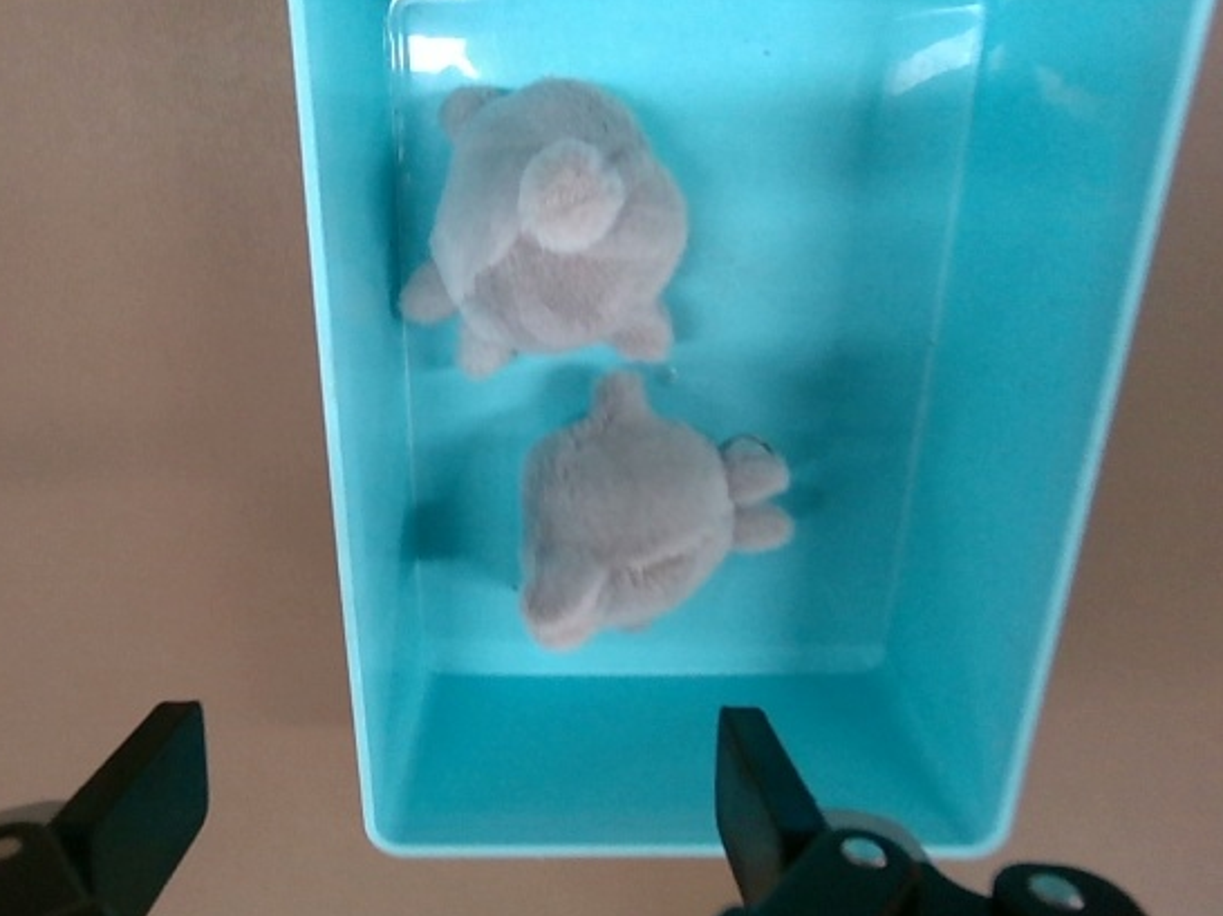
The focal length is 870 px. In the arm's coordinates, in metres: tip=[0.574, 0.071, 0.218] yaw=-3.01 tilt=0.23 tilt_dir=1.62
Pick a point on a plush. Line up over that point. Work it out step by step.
Plush: at (561, 227)
Where the gripper would land: (500, 411)
Offset right in the image ≈ 0.024 m
Offset up in the image ≈ 0.087 m
Image right, in the arm's axes = (cos(yaw), sin(yaw)) = (cos(-3.01), sin(-3.01)) = (-0.991, -0.131)
Image up, in the arm's axes = (-sin(yaw), cos(yaw)) = (0.131, -0.991)
Move = offset right × image right + offset up × image up = 0.024 × (-0.991, -0.131) + 0.087 × (0.131, -0.991) = (-0.012, -0.089) m
New position = tip + move = (0.574, 0.071) + (-0.012, -0.089) = (0.562, -0.018) m
Length of the move = √((-0.012)² + (-0.089)²) = 0.090 m
Lined up already (within 0.02 m)? 0.090 ≥ 0.02, so no
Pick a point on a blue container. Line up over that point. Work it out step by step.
Blue container: at (908, 95)
Where the gripper would land: (500, 411)
Offset right in the image ≈ 0.158 m
Offset up in the image ≈ 0.125 m
Image right, in the arm's axes = (cos(yaw), sin(yaw)) = (cos(-3.01), sin(-3.01)) = (-0.991, -0.131)
Image up, in the arm's axes = (-sin(yaw), cos(yaw)) = (0.131, -0.991)
Move = offset right × image right + offset up × image up = 0.158 × (-0.991, -0.131) + 0.125 × (0.131, -0.991) = (-0.140, -0.145) m
New position = tip + move = (0.574, 0.071) + (-0.140, -0.145) = (0.434, -0.074) m
Length of the move = √((-0.140)² + (-0.145)²) = 0.202 m
Lined up already (within 0.02 m)? 0.202 ≥ 0.02, so no
